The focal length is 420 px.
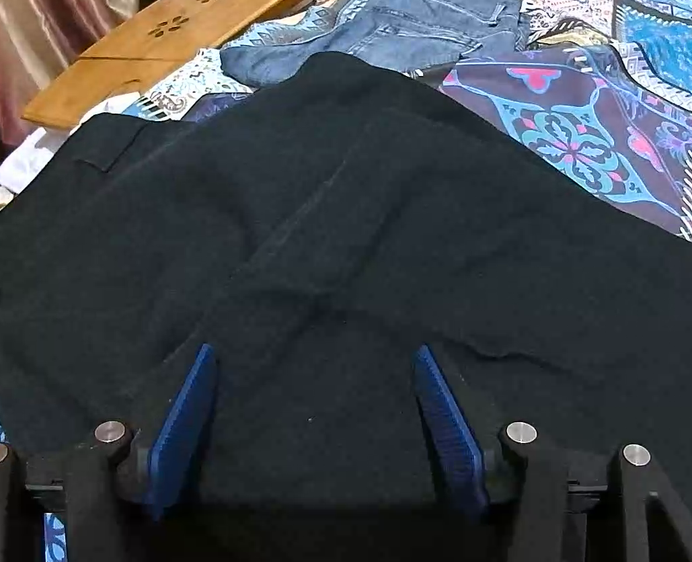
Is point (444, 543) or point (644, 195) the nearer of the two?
point (444, 543)

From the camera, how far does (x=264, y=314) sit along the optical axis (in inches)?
4.85

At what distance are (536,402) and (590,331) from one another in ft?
0.11

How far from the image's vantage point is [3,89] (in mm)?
923

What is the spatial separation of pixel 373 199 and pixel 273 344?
0.06 meters

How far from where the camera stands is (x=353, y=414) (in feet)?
0.36

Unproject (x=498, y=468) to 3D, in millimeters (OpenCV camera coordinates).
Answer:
(29, 35, 68)

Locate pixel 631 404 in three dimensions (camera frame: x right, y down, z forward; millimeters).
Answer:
(91, 40, 105)

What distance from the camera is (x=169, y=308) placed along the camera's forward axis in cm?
13.5

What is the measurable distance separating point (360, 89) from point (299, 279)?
108 mm

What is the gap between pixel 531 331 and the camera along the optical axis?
12.2cm

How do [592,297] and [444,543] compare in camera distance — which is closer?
[444,543]

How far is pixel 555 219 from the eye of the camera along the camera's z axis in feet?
0.49

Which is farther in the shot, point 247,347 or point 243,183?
point 243,183

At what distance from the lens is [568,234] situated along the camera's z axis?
145 millimetres

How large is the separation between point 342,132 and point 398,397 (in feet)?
0.36

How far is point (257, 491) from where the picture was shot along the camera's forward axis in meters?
0.10

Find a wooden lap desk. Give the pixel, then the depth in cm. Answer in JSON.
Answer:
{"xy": [171, 40], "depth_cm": 53.2}
